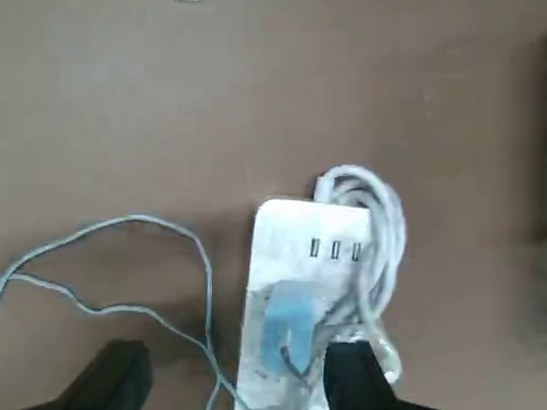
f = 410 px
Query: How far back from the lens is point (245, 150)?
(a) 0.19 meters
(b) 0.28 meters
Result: (b)
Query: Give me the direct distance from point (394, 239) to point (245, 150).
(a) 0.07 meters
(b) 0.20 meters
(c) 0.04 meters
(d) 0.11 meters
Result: (d)
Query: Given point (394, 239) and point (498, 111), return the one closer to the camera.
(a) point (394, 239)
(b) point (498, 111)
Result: (a)
